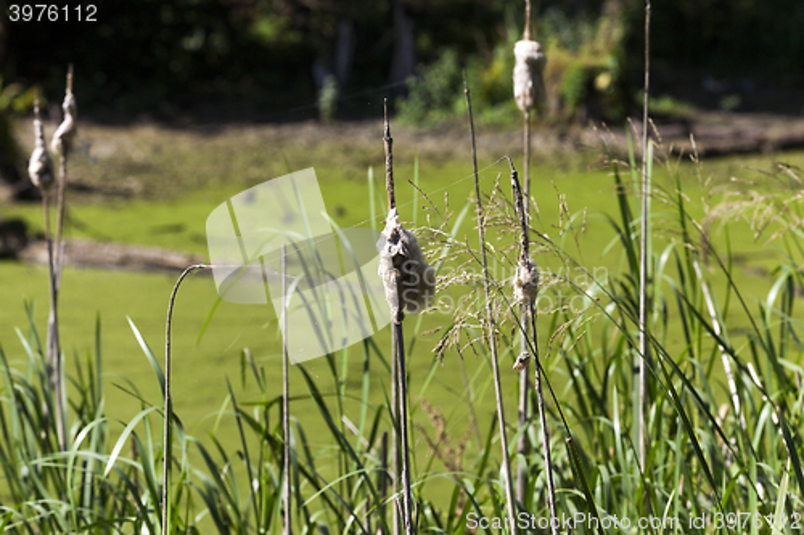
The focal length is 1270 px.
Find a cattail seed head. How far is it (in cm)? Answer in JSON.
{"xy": [404, 269], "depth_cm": 186.4}
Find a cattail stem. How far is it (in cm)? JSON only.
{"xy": [492, 323], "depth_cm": 212.2}
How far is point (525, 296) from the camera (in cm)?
201.8
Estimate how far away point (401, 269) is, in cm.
186.5
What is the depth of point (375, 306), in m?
2.335
